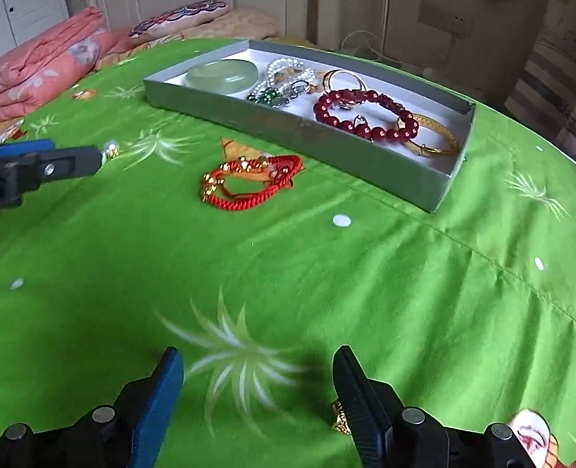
I need to know: is the point at (x=66, y=150) nearer the camera than the point at (x=200, y=174) is?
yes
Checking: how far is the point at (x=149, y=158) from the point at (x=200, y=174)? Answer in cm. Digits only.
5.3
What's the depth of the point at (x=486, y=362) in this frame? Answer in cm. Digits only.
12.3
